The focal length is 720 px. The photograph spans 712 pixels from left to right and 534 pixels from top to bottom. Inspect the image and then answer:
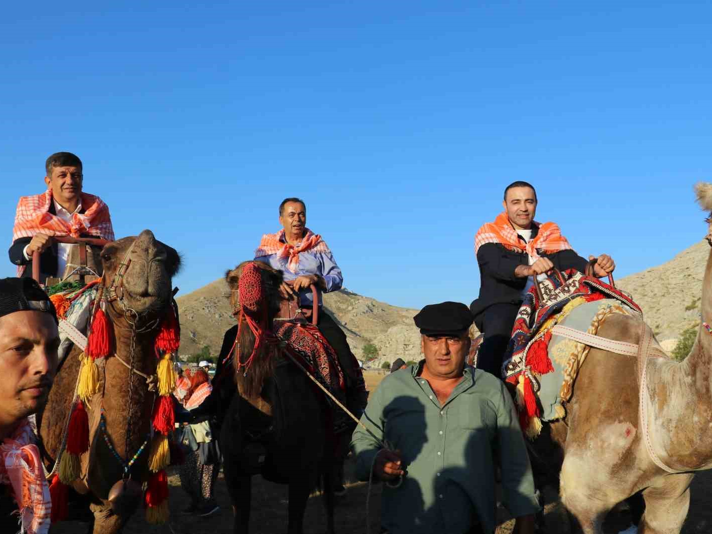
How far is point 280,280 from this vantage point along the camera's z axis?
6.80m

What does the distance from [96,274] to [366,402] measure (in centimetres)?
348

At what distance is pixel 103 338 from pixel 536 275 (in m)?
3.63

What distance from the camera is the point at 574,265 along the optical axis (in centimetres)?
712

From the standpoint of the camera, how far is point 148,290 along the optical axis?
4.66 m

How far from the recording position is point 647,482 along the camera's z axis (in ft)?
16.1

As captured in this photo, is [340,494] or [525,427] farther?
[340,494]

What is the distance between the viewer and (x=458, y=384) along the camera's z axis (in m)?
4.18

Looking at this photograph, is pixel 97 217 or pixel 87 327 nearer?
pixel 87 327

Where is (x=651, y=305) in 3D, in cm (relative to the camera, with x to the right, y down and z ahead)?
(1810, 238, 4441)

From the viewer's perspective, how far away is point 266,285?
21.5 ft

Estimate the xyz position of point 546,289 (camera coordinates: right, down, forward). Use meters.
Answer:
(1.72, 0.20, 6.51)

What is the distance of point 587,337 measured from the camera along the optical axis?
558 centimetres

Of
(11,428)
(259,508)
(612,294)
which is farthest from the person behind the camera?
(259,508)

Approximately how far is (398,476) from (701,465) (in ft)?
6.73

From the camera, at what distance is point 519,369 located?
19.8ft

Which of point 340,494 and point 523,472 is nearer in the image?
point 523,472

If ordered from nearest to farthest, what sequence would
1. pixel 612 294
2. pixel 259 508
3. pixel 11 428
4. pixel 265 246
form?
1. pixel 11 428
2. pixel 612 294
3. pixel 265 246
4. pixel 259 508

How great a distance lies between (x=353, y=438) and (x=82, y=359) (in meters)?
2.05

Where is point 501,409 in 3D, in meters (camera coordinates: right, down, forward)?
(0.85, 0.83, 4.22)

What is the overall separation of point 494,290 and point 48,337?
5124 millimetres

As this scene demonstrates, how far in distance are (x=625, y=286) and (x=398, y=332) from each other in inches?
776

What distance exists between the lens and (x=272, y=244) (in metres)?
8.46
